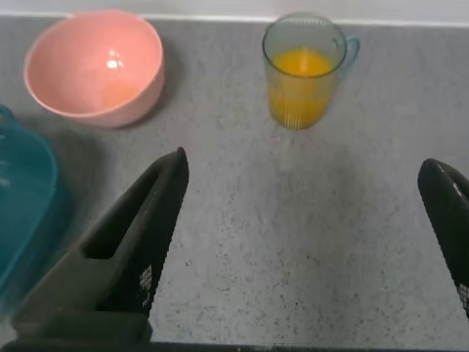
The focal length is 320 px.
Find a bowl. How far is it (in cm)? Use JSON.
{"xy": [95, 57], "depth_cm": 39.6}
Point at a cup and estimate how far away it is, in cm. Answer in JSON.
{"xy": [310, 52], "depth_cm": 35.1}
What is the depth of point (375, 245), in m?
0.348
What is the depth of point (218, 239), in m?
0.348
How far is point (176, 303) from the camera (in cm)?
32.3
